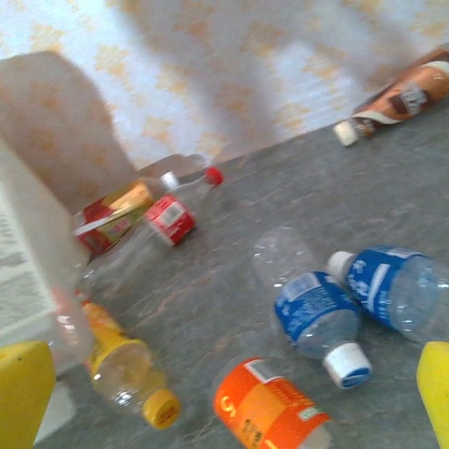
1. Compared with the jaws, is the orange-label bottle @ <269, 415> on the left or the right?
That's right.
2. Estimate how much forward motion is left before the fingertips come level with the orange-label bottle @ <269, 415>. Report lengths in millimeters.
Something like 103mm.
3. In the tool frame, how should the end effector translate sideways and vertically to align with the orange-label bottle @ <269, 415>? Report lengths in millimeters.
You'd move 25mm right and 165mm down.
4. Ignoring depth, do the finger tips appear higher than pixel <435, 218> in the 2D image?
No.
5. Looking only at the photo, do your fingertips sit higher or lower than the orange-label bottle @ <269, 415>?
In the photo, the fingertips appear higher than the orange-label bottle @ <269, 415>.
